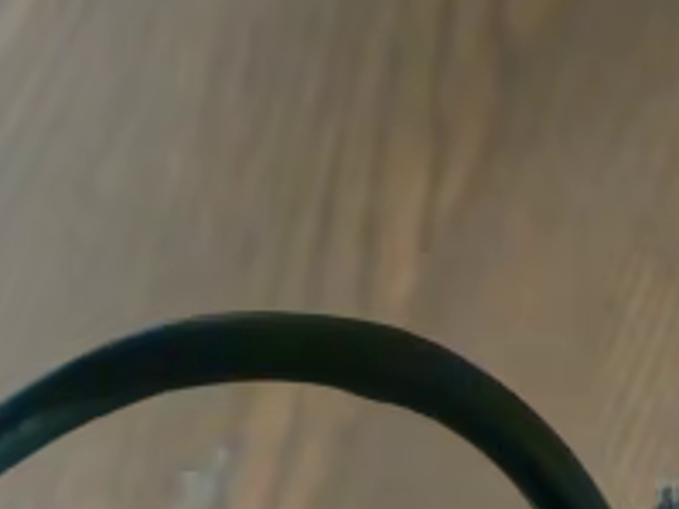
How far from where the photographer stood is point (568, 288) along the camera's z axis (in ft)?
1.20

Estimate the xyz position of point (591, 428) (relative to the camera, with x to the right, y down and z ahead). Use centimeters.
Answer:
(8.2, 5.7, 35.5)

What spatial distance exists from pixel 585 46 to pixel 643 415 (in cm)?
12.6

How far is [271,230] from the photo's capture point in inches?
17.18

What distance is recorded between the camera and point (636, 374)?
1.141 ft

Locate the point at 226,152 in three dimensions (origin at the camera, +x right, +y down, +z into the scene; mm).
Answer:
(-41, -40, 452)

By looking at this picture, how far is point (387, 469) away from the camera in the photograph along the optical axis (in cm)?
39.8

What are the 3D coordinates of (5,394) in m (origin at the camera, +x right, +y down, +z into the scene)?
(-0.134, 0.058, 0.505)

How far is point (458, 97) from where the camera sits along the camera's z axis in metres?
0.40

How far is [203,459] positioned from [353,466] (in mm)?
68

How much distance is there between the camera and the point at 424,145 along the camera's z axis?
40.1cm

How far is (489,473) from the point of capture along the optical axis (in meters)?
0.38

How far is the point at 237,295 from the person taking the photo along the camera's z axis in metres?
0.44

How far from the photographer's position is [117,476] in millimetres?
466
